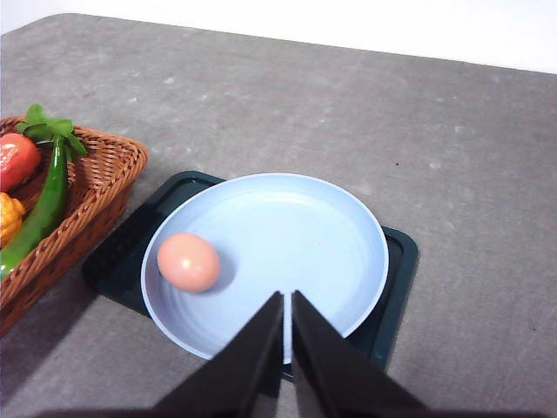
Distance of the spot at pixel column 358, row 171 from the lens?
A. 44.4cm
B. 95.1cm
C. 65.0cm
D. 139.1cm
A.
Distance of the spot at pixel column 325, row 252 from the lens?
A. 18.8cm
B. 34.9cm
B.
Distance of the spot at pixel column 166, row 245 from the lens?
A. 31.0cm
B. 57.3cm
A.
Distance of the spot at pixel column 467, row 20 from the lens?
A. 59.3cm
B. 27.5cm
A.
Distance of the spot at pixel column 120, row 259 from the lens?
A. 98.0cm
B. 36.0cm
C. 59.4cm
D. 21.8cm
B.
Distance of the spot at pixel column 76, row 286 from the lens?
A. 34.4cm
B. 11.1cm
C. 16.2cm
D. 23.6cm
A.
